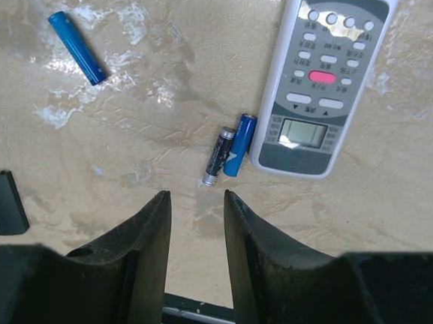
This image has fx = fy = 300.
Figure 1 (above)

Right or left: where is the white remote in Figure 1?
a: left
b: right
b
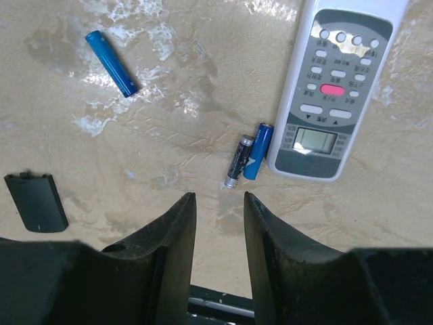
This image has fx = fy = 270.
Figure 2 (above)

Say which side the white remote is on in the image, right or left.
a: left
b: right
b
